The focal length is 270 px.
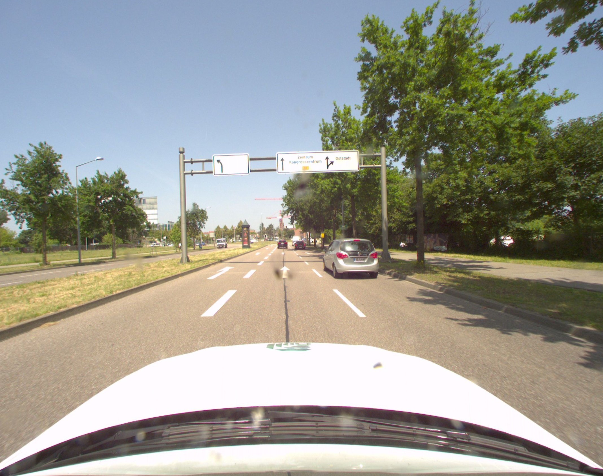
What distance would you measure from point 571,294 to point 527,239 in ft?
48.4

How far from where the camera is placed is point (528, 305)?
5686 mm

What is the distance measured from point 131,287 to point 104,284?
4.42 feet

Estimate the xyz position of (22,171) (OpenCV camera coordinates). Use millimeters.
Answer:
(-21975, -5120, 20161)

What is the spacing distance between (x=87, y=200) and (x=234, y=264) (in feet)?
69.7

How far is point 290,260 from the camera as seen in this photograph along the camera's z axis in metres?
20.8

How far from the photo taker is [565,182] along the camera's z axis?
46.7 feet

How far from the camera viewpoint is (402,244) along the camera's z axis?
31517mm

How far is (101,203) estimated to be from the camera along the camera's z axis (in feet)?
97.1

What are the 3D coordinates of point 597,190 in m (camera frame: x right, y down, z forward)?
(14.34, -2.29, 14.26)

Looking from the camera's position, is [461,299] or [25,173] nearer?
[461,299]

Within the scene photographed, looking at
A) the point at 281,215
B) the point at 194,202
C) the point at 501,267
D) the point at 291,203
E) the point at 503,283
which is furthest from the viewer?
the point at 194,202

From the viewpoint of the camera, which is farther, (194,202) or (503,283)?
(194,202)

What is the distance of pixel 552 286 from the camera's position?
25.2 ft

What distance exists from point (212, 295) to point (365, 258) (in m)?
5.56

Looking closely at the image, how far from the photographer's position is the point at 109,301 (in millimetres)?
6725

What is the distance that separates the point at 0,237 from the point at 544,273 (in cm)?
11222

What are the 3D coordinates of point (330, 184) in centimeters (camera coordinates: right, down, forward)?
(202, -375, 1958)

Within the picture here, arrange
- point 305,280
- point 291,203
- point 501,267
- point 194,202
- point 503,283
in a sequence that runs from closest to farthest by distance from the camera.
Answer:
point 503,283 → point 305,280 → point 501,267 → point 291,203 → point 194,202

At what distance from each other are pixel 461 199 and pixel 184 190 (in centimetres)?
2029

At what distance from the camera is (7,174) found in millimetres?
18927

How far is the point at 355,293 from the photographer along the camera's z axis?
784cm

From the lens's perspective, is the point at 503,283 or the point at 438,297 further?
the point at 503,283
